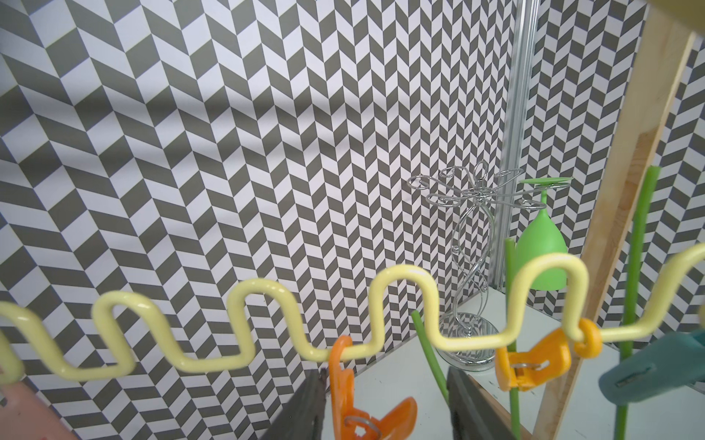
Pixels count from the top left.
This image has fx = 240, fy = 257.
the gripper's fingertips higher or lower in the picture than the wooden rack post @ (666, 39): lower
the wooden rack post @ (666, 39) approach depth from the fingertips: 15 centimeters
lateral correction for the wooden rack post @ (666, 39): right
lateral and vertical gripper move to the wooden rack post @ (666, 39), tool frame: right 20 centimeters, then up 13 centimeters
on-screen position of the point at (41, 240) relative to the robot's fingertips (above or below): above
